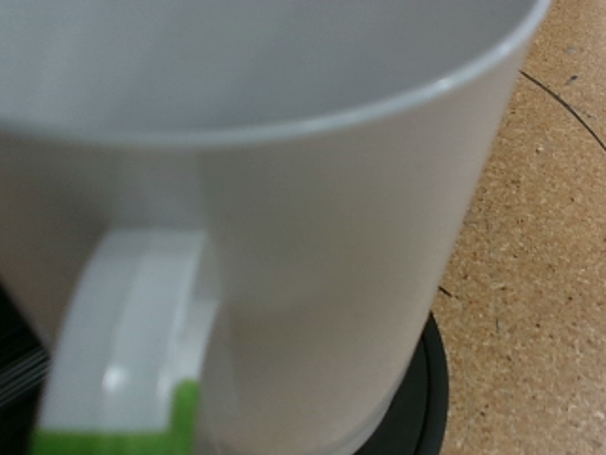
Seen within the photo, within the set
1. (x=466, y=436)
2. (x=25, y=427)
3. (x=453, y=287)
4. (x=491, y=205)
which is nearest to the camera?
(x=25, y=427)

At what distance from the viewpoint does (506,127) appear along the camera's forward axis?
0.873 ft

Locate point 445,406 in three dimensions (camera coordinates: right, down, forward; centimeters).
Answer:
(3.2, 4.2, 13.8)

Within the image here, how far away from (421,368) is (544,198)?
120 millimetres

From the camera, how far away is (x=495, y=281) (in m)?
0.204

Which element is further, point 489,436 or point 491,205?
point 491,205

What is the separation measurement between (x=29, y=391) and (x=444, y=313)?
0.124 meters

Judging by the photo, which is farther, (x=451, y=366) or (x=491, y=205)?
(x=491, y=205)

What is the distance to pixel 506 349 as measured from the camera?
0.607ft

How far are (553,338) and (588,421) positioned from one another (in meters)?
0.028

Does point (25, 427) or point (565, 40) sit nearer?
point (25, 427)

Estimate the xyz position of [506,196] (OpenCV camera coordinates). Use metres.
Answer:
(0.078, -0.012, 0.234)

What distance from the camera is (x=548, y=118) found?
0.272m

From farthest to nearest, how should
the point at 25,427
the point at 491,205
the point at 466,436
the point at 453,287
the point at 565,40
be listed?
the point at 565,40 → the point at 491,205 → the point at 453,287 → the point at 466,436 → the point at 25,427

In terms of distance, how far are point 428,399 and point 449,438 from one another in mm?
33

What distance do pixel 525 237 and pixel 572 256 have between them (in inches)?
0.69

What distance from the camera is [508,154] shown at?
0.830 ft

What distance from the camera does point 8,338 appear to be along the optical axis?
14.9 centimetres

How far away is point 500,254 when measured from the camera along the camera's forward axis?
0.697ft

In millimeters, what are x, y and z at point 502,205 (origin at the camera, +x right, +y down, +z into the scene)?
(75, -8, 231)

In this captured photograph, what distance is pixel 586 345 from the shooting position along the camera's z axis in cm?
18.7

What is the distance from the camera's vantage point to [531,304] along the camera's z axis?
19.8 centimetres
